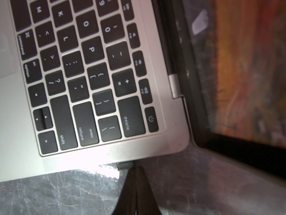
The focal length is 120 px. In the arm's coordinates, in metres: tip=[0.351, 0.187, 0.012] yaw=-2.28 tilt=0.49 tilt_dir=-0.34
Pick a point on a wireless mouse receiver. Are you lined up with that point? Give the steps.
Wireless mouse receiver: at (124, 166)
Spot straight below the gripper: (135, 172)
Offset right in the picture ~ -0.009 m
Offset up in the picture ~ 0.004 m
Picture right, in the arm's axes = (cos(yaw), sin(yaw)) = (cos(-2.28), sin(-2.28)) = (-0.651, -0.759)
Picture up, in the arm's axes = (-sin(yaw), cos(yaw)) = (0.759, -0.651)
Move = offset right * picture right + offset up * picture up = -0.009 * (-0.651, -0.759) + 0.004 * (0.759, -0.651) = (0.009, 0.004) m
Target = tip + move = (0.351, 0.187) + (0.009, 0.004) = (0.360, 0.191) m
Distance to move = sqrt(0.009**2 + 0.004**2) = 0.010 m
Lined up (within 0.02 m)? 0.010 < 0.02, so yes
